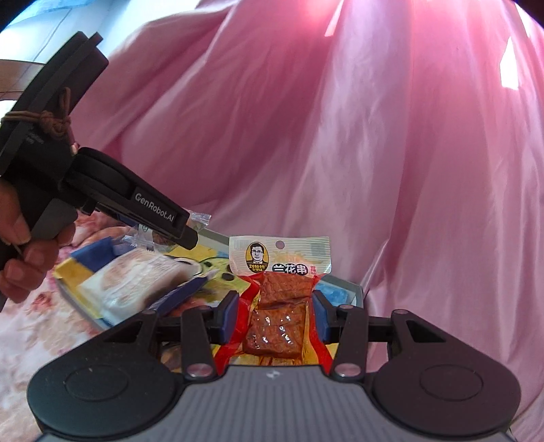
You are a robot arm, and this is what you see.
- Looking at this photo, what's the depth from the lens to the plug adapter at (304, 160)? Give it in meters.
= Not in view.
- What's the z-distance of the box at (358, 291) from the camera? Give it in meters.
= 0.350
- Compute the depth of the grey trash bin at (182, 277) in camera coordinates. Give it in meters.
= No grey trash bin in this image.
